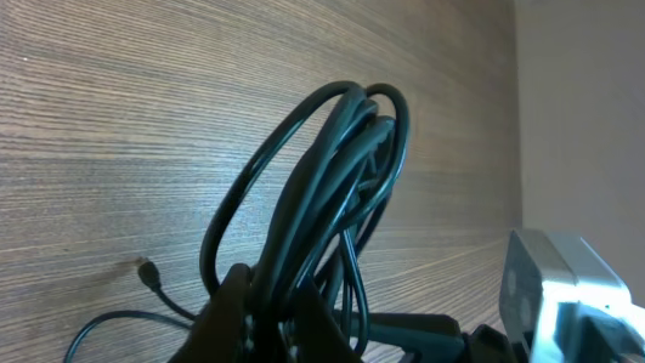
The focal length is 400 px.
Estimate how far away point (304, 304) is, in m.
0.072
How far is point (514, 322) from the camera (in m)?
0.161
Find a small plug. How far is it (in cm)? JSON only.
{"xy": [146, 270], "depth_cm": 23.8}
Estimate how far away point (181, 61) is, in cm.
26.3
